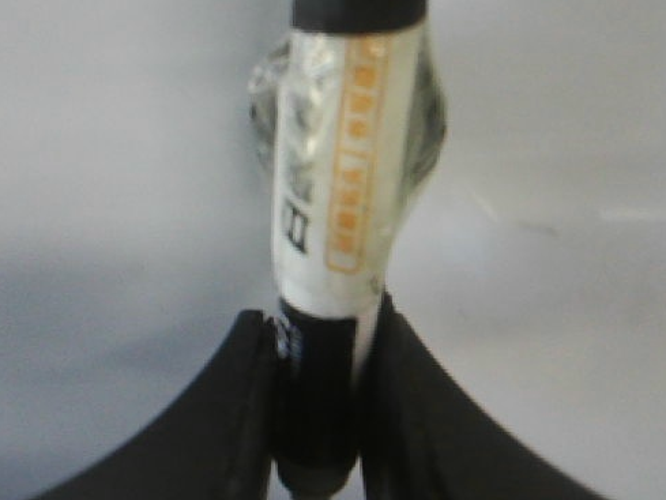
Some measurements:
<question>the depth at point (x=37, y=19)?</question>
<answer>4.8 in.</answer>
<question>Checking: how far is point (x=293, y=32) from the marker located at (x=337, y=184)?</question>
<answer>0.8 in.</answer>
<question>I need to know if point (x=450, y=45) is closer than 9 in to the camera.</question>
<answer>Yes.</answer>
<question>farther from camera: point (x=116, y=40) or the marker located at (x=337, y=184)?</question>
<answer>Point (x=116, y=40).</answer>
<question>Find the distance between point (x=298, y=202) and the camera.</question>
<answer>3.4 in.</answer>
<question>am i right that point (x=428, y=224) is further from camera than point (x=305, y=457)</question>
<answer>Yes.</answer>
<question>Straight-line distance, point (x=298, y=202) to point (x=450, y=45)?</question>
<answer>2.5 in.</answer>
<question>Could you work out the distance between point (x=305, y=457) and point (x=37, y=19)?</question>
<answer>3.6 in.</answer>
